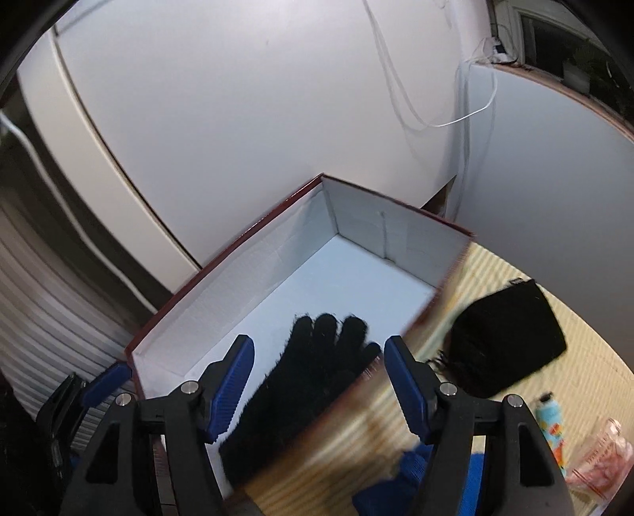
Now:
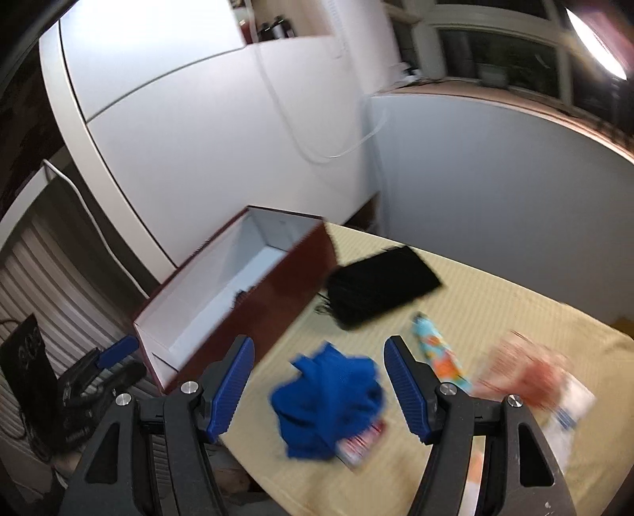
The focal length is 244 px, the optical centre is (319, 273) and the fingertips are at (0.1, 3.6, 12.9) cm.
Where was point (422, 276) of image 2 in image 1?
[551, 335]
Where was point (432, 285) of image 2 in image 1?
[559, 351]
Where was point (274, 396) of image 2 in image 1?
[359, 496]
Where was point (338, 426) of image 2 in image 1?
out of view
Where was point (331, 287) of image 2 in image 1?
[456, 340]
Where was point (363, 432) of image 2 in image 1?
out of view
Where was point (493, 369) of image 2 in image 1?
[585, 456]
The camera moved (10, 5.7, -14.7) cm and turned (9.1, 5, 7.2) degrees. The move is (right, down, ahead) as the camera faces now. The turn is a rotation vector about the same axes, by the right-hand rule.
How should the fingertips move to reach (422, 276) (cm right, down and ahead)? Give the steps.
In image 1: (551, 335)
Lens distortion: too large to triangulate
Depth: about 32.4 cm
Right of the camera: about 14.7 cm
Down from the camera: about 0.4 cm
From the fingertips = (right, down, depth) - fingertips = (14.7, 0.4, 32.4) - (0.1, 3.6, 12.9) = (14.6, -3.2, 19.5) cm
Would the fingertips close on that exact spot? no
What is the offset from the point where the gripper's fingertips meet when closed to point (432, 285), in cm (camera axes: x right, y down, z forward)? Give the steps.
In image 1: (559, 351)
Lens distortion: too large to triangulate
Depth: about 31.2 cm
Right of the camera: about 15.6 cm
Down from the camera: about 1.7 cm
From the fingertips = (right, down, depth) - fingertips = (15.6, 1.7, 31.2) - (0.1, 3.6, 12.9) = (15.5, -1.9, 18.3) cm
Would the fingertips close on that exact spot? no
